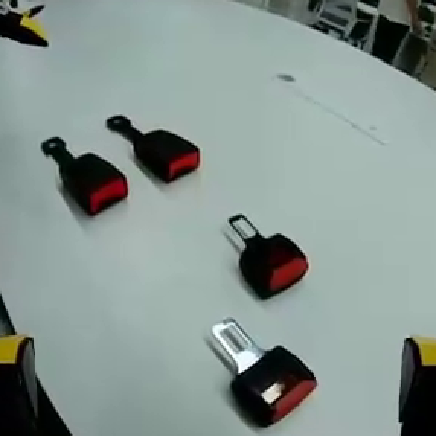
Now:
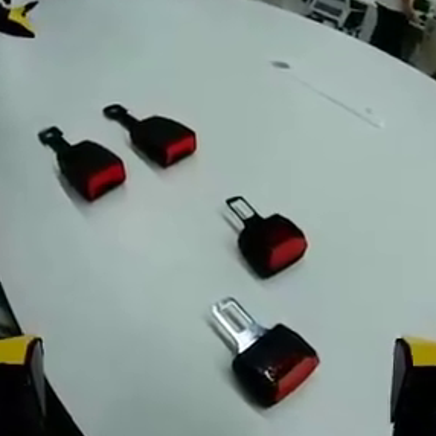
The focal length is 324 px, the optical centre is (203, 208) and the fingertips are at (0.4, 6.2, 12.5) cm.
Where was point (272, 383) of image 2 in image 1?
[270, 405]
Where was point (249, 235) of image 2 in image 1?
[250, 255]
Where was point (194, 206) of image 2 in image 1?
[195, 224]
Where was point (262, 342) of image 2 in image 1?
[261, 363]
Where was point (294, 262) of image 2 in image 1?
[295, 283]
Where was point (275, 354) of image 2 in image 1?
[273, 376]
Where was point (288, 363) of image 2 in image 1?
[286, 385]
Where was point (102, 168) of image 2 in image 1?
[105, 182]
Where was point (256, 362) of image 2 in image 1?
[254, 383]
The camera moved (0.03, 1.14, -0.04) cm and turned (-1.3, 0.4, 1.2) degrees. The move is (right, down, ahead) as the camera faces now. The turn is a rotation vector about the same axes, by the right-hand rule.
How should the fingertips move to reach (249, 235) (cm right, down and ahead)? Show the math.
In image 1: (250, 255)
Lens distortion: small
With the camera's turn undone = (250, 255) rotated by (1.3, -0.4, -1.2) degrees = (248, 247)
Disparity in y = 247 − 235 = 12 px
Pixels from centre = 247 − 208 = 39 px
Depth = (focal length × move down − pixels from centre × move ahead) / disparity = (324 × 1.14 − 39 × (-0.04)) / 12 = (369.36 − (-1.56)) / 12 = 370.92 / 12 = 30.9 cm
Right of the camera = (x − centre x) × depth / focal length = (249 − 203) × 30.9 / 324 = 4.4 cm
Down from the camera = (y − centre y) × depth / focal length = (235 − 208) × 30.9 / 324 = 2.6 cm
From the fingertips = (right, down, depth) − fingertips = (4.4, 2.6, 30.9) − (0.4, 6.2, 12.5) = (4.0, -3.6, 18.4) cm
Between the fingers? no
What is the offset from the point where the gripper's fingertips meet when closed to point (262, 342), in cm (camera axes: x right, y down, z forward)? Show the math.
In image 1: (261, 363)
Lens distortion: too large to triangulate
Depth ≈ 22.4 cm
Right of the camera ≈ 4.5 cm
Down from the camera ≈ 10.0 cm
From the fingertips = (right, down, depth) − fingertips = (4.5, 10.0, 22.4) − (0.4, 6.2, 12.5) = (4.1, 3.8, 9.9) cm
Between the fingers? no
